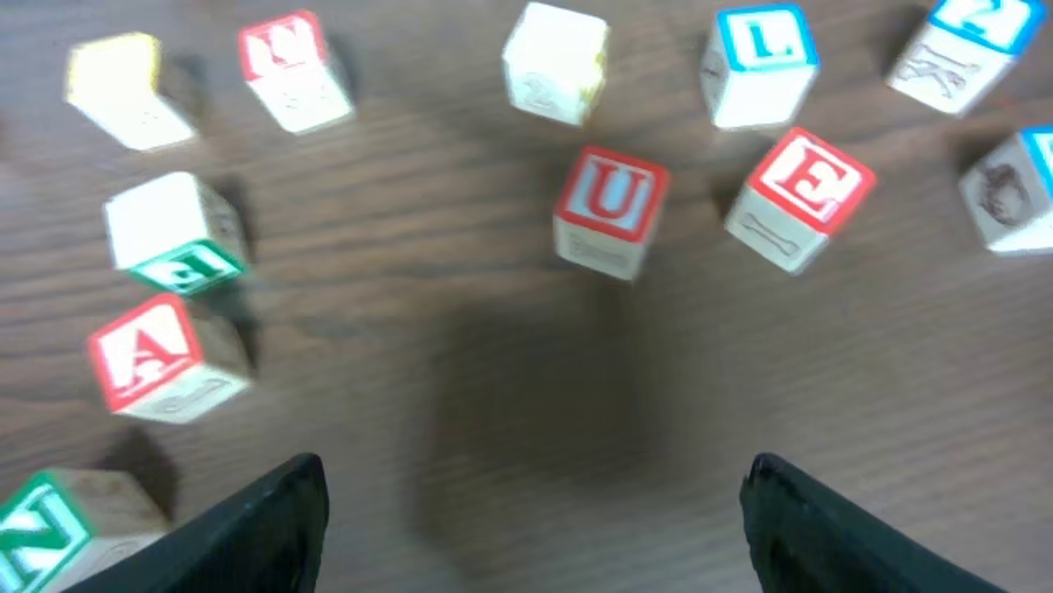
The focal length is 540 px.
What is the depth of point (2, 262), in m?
0.217
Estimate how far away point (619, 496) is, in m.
0.169
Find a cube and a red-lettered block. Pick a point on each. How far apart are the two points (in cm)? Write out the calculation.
Cube: pixel (810, 183), depth ~ 16.9 cm
Red-lettered block: pixel (609, 208), depth ~ 17.1 cm
Offset in the image plane ~ 6.4 cm
Depth offset = 17.1 - 16.9 = 0.2 cm
Straight-line distance = sqrt(offset in the image plane**2 + depth offset**2) = sqrt(6.4**2 + 0.2**2) = 6.4 cm
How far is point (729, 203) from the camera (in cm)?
20.3
